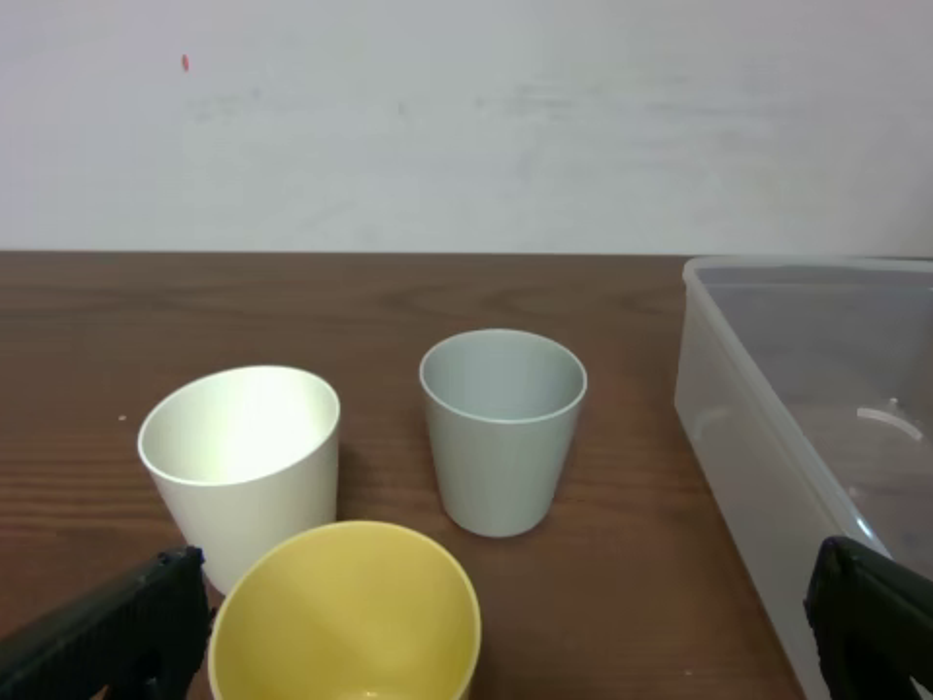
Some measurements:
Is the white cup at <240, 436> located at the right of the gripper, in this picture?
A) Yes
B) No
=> B
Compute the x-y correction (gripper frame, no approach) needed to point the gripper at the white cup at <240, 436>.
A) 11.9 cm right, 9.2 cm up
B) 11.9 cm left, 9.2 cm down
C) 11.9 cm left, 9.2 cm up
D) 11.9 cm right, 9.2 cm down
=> B
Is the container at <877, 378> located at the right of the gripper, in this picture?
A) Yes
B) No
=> A
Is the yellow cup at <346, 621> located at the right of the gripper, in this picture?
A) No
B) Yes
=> A
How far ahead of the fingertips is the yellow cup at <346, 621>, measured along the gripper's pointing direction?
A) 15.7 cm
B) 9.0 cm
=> B
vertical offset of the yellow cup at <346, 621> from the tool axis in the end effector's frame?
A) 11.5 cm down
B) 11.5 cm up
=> A
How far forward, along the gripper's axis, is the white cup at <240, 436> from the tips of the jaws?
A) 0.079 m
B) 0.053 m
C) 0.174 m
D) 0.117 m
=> C
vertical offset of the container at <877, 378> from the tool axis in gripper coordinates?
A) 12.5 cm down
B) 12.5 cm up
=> A
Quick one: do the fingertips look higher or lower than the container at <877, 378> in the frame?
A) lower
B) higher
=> A
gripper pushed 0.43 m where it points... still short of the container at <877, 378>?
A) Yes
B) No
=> B
